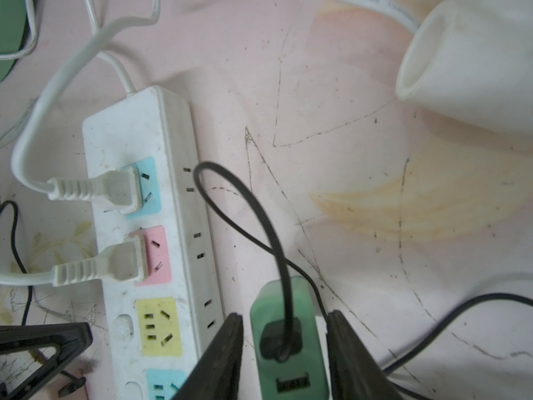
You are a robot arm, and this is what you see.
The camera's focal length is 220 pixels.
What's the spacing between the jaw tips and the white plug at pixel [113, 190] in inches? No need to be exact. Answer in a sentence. Measured from the fingertips, the white plug at pixel [113, 190] is 5 inches away.
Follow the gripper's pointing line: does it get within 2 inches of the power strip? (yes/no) No.
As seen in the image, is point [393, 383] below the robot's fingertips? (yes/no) Yes.
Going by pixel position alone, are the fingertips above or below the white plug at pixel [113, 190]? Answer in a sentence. In the picture, the fingertips are below the white plug at pixel [113, 190].
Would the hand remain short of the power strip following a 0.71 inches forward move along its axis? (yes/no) Yes.
